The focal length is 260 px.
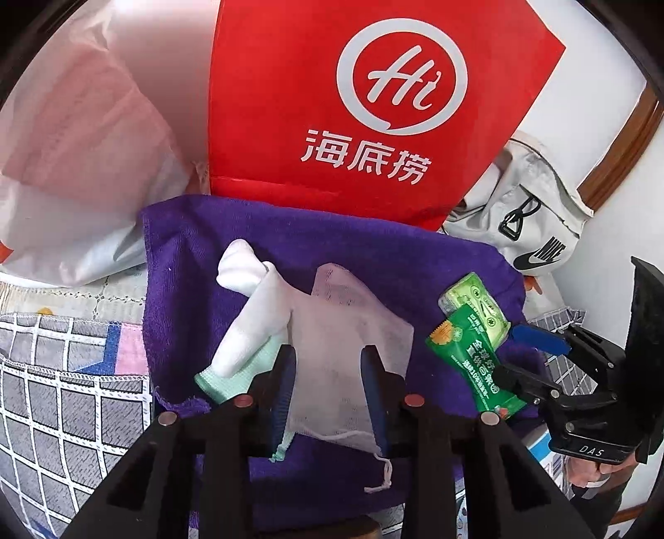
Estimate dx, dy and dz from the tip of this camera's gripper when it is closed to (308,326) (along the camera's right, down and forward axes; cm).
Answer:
(-1.1, -1.2, 2.1)

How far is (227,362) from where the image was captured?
0.125m

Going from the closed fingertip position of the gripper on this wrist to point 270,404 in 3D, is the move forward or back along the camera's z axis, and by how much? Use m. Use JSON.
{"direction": "back", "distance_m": 0.051}

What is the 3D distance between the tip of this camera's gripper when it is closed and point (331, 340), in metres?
0.024

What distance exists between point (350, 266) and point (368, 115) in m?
0.122

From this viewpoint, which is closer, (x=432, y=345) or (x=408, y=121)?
(x=408, y=121)

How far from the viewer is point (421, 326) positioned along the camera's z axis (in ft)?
0.691

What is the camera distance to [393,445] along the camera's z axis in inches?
2.68

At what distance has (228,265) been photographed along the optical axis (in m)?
0.151

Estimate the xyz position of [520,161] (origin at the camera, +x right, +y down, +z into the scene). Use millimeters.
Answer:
(203, -134, 186)

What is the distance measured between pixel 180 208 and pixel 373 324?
6.17 inches

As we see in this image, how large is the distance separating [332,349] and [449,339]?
0.113 m

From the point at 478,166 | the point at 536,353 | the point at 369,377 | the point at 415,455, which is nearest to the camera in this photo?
the point at 415,455

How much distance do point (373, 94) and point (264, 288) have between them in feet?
0.438

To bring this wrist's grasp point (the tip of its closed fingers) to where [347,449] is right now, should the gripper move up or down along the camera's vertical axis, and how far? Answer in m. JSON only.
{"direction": "down", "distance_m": 0.071}

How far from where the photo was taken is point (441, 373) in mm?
193

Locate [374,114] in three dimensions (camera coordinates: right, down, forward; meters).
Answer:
(0.029, -0.110, 0.132)

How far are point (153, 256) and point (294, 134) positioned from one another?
0.121 meters

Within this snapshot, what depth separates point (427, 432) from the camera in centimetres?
6.4

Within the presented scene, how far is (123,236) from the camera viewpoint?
12.5 centimetres

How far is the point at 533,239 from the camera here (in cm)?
24.5

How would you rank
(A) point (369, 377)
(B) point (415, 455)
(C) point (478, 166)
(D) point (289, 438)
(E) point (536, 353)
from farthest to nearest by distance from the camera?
(E) point (536, 353) > (C) point (478, 166) > (D) point (289, 438) > (A) point (369, 377) > (B) point (415, 455)

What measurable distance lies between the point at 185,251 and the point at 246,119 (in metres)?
0.094

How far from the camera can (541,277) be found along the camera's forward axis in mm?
367

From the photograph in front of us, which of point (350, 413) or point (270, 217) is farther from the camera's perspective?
point (270, 217)

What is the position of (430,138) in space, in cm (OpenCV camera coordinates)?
(7.3, -10.7, 14.9)

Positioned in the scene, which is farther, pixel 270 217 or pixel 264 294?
pixel 270 217
